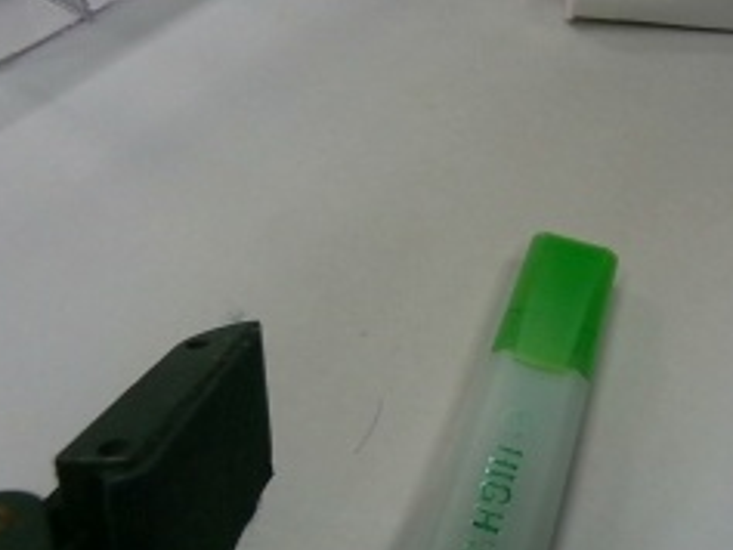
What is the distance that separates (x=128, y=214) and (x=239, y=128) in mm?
46

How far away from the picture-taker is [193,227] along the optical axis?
7.87 inches

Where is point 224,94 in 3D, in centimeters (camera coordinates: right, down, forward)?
(-4.7, -6.1, 23.8)

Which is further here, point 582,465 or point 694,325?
point 694,325

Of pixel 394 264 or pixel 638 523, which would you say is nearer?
pixel 638 523

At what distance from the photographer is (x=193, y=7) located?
0.272 m

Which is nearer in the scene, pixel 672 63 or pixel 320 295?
pixel 320 295

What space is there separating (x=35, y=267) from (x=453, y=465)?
12.8cm

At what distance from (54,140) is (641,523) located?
0.206 meters

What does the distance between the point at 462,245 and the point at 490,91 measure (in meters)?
0.071

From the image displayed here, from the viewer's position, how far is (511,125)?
0.218 metres

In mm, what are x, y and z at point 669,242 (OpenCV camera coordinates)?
(87, -10, 183)

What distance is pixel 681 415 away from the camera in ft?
0.493

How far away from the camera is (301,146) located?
0.218 m

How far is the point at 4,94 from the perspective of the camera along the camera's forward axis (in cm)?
24.4

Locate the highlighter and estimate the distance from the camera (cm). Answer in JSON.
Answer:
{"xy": [514, 468], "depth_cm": 13.2}

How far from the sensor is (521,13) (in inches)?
10.18

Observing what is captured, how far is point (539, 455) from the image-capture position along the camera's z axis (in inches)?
5.28
